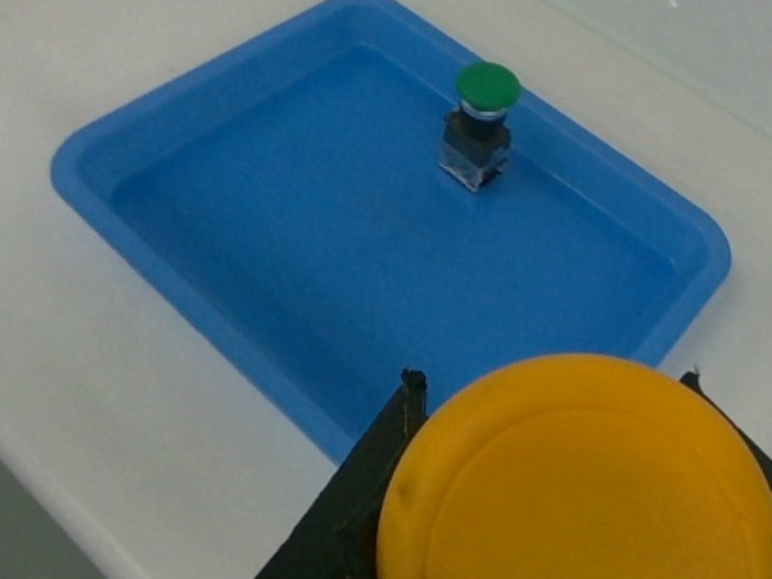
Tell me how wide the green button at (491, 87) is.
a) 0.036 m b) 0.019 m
a
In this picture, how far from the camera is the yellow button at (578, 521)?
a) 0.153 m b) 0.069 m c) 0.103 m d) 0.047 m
b
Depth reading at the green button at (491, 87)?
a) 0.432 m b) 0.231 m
a
